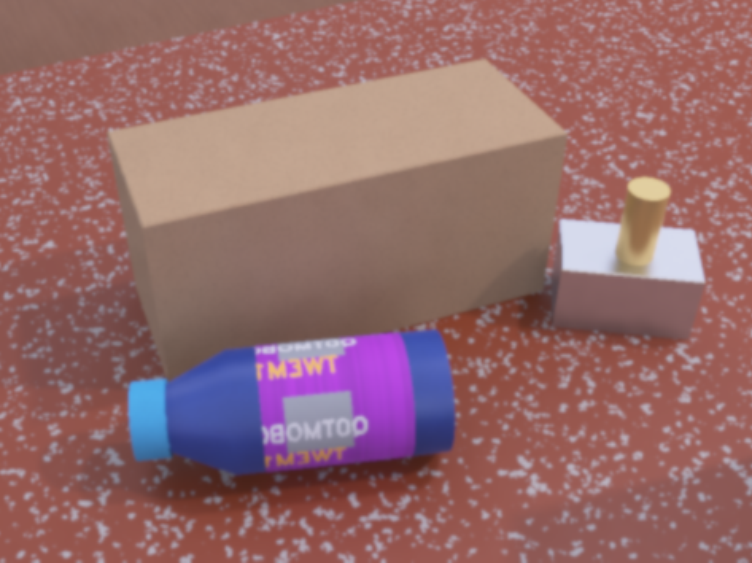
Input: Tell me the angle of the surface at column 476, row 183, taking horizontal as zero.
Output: 90 deg.
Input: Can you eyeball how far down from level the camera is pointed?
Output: 39 deg.
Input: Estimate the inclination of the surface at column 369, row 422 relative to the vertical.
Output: 24 deg.
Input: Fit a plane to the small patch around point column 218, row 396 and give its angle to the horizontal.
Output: 36 deg.
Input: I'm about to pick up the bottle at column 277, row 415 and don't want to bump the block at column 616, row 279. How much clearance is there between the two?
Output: 7 centimetres.
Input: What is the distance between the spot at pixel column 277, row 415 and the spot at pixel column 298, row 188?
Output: 9 centimetres.
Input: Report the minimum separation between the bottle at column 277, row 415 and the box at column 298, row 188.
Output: 2 centimetres.
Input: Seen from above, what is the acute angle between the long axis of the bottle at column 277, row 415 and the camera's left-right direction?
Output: 9 deg.
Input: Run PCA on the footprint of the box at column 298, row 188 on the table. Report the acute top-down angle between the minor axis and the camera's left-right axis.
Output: 67 deg.
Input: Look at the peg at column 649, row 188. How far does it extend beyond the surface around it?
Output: 3 centimetres.
